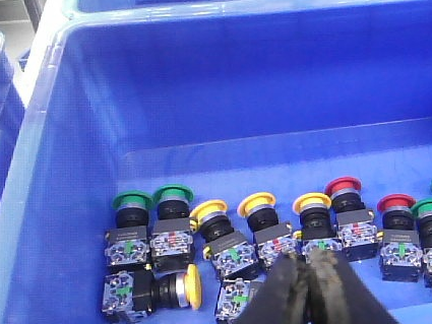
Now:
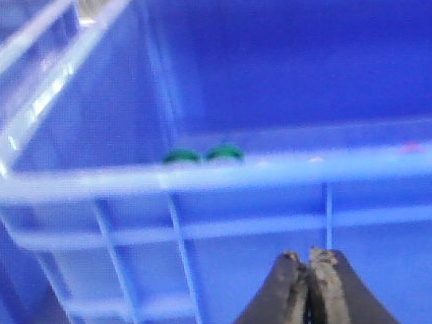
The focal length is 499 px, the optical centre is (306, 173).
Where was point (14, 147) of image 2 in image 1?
out of view
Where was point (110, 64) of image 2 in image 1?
[54, 149]
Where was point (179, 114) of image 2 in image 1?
[121, 134]
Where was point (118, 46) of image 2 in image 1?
[58, 120]
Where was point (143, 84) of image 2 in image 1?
[85, 133]
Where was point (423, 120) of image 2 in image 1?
[357, 126]
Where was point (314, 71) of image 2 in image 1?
[253, 92]
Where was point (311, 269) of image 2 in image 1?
on the gripper
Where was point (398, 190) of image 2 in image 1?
out of view
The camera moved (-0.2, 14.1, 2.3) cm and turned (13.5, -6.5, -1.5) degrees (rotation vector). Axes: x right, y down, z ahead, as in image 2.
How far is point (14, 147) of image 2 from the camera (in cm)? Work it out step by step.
Same point in image 1: out of view, so can't triangulate
Depth ~ 21.7 cm
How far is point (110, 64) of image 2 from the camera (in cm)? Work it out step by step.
Same point in image 1: (54, 149)
Lens distortion: small
Corrected for the turn = (54, 149) rotated by (-13.5, 6.5, 1.5) degrees = (118, 260)
Disparity in y = 260 - 64 = 196 px
Pixels from centre = 260 - 173 = 87 px
Depth = (focal length * move down - pixels from centre * move ahead) / disparity = (499 * 14.1 - 87 * 2.3) / 196 = (7035.9 - 200.1) / 196 = 6835.8 / 196 = 34.9 cm
